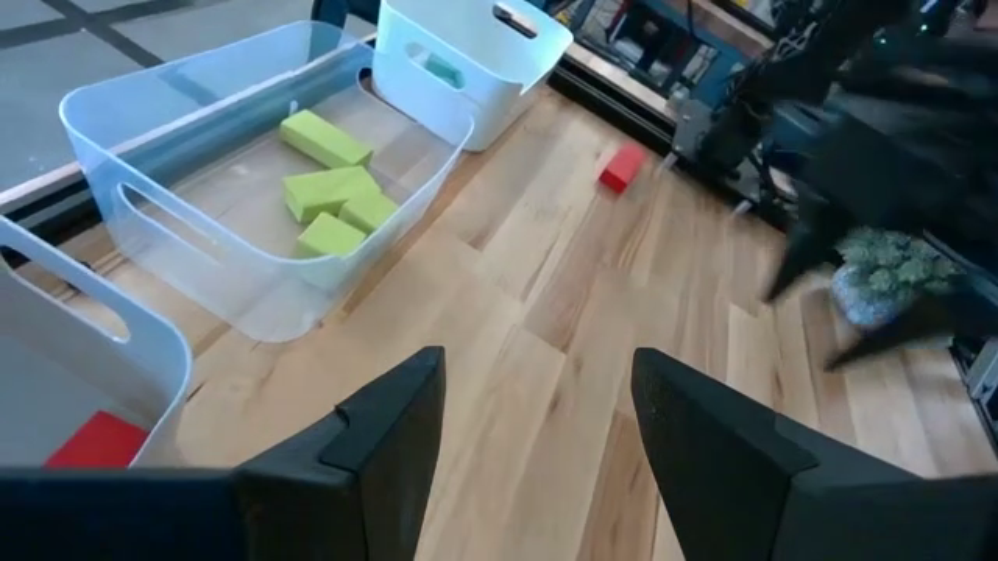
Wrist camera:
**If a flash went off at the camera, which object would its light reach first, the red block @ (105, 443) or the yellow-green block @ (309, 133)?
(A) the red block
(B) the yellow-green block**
(A) the red block

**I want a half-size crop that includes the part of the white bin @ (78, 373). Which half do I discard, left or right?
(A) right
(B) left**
(A) right

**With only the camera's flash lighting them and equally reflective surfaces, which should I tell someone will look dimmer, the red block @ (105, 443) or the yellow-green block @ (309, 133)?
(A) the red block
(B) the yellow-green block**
(B) the yellow-green block

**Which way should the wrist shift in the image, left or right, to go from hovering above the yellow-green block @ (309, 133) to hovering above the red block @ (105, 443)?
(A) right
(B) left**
(B) left

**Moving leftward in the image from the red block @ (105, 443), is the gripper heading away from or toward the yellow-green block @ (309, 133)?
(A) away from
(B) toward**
(A) away from

